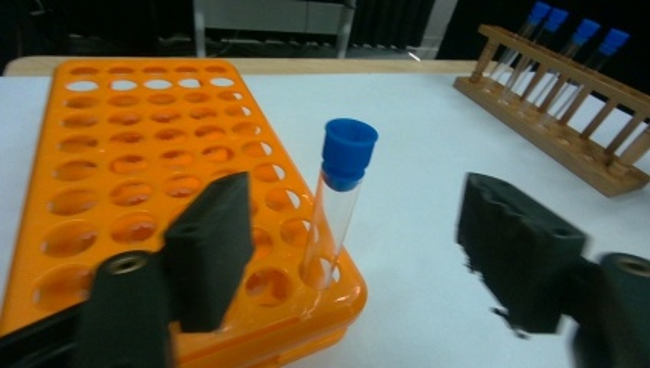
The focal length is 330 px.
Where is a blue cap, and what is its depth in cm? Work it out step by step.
Location: (350, 135)
Endpoints: (332, 187), (355, 120)
Size in the image = sqrt((355 - 332)^2 + (187 - 120)^2) = 71 px
Physical size ≈ 2.3 cm
Distance = focal length * physical size / size in the image = 330 * 2.3 / 71 = 10.7 cm
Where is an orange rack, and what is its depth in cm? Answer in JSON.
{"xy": [157, 126], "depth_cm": 19.8}
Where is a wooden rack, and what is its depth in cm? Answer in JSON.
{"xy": [603, 167], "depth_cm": 34.0}
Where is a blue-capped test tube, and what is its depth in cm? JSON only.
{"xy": [538, 16], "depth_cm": 37.3}
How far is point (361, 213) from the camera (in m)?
0.244
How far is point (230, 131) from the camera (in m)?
0.208
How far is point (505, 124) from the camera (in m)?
0.410
